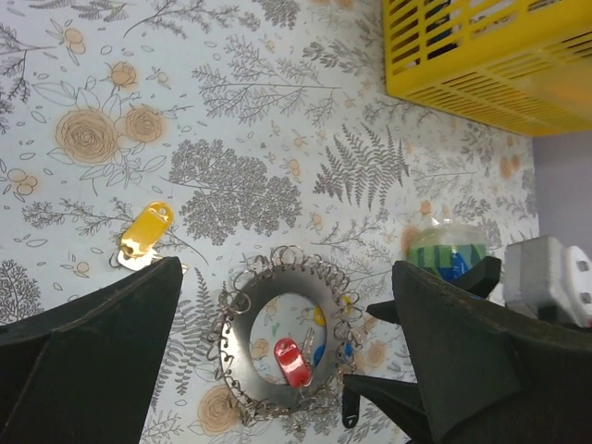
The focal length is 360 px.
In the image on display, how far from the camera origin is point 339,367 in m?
0.370

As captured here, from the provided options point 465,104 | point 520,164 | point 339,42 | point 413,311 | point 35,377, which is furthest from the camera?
point 520,164

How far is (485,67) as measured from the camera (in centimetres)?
33.7

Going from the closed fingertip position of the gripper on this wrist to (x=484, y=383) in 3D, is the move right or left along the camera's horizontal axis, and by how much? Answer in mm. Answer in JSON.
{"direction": "right", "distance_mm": 45}

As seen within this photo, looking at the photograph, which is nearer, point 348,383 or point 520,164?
point 348,383

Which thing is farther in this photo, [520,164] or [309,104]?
[520,164]

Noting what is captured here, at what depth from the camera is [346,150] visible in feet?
1.306

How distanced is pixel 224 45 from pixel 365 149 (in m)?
0.188

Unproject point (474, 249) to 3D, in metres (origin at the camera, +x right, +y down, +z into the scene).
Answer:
(0.214, 0.028, 0.416)

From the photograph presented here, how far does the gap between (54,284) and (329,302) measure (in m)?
0.239

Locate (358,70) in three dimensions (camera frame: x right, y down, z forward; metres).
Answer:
(0.080, -0.178, 0.415)

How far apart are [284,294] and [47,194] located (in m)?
0.207

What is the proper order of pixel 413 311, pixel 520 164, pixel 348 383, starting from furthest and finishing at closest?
pixel 520 164 → pixel 348 383 → pixel 413 311

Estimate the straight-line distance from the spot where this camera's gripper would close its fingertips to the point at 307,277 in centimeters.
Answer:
20.9

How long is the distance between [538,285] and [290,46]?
0.306 m

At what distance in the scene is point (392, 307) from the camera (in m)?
0.309

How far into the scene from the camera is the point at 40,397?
67 mm

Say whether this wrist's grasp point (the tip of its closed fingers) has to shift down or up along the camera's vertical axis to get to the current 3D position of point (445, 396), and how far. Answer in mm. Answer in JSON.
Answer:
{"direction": "down", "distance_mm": 30}

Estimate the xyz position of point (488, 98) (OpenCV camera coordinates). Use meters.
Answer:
(0.241, -0.153, 0.433)

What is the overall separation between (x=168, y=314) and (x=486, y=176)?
1.858 ft

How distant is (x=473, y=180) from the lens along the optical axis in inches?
21.35

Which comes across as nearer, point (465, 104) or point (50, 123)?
point (50, 123)

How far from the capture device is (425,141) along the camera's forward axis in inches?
18.87

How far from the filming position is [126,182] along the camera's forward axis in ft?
0.885

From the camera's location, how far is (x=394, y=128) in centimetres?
44.6

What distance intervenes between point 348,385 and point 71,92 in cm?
29.9

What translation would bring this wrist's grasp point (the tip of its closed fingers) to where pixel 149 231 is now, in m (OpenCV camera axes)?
(-0.104, -0.013, 0.124)
